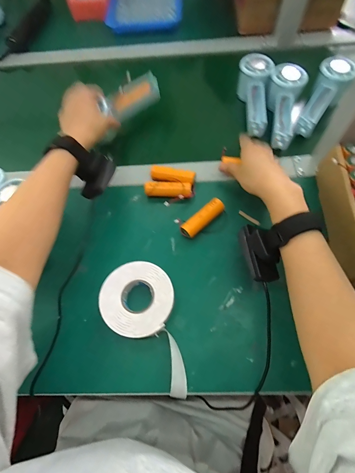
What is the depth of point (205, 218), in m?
0.367
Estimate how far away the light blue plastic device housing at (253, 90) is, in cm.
46.2
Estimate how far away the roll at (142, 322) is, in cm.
31.9
